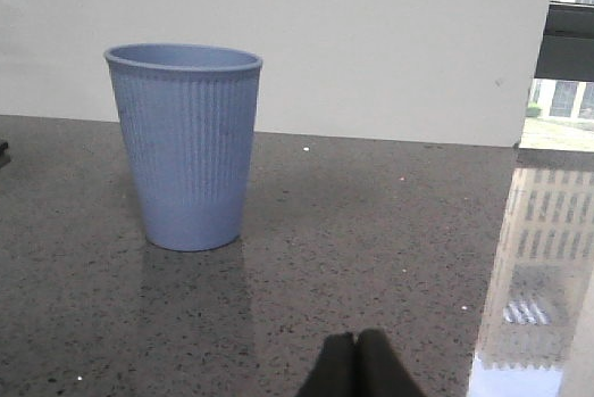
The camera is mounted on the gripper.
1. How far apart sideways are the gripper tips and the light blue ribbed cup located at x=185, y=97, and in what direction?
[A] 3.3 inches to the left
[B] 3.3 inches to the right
A
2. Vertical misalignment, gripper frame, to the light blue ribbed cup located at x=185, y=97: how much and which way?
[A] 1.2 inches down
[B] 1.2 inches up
B
